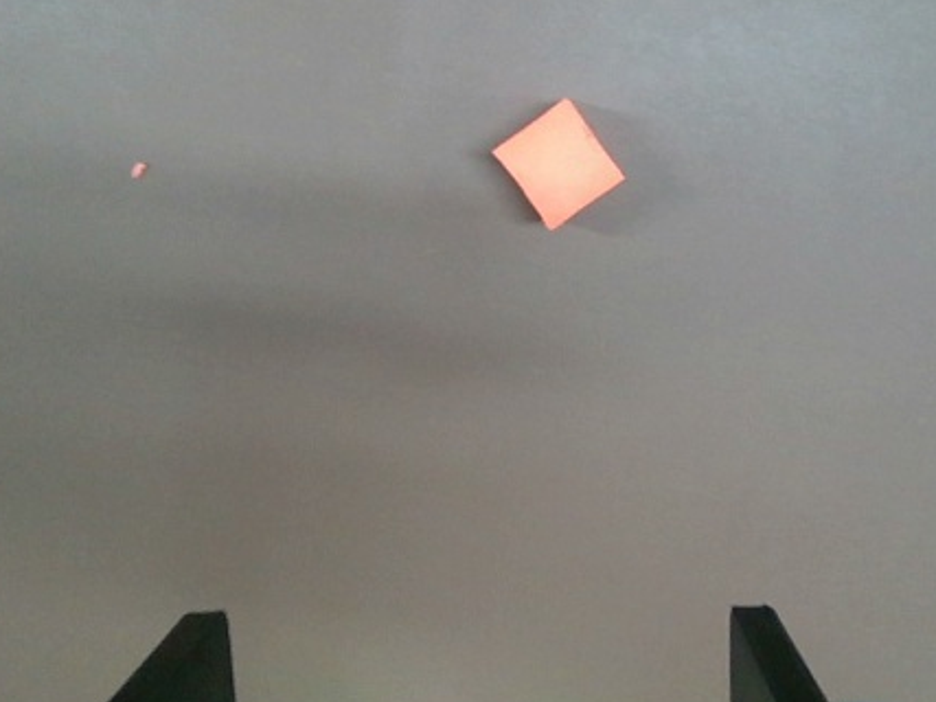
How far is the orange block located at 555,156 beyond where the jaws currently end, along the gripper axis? The orange block located at 555,156 is 41.8 cm ahead.
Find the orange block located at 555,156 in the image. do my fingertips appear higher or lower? In the image, the fingertips appear lower than the orange block located at 555,156.
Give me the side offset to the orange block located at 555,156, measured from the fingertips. 2.6 cm to the right, more or less.
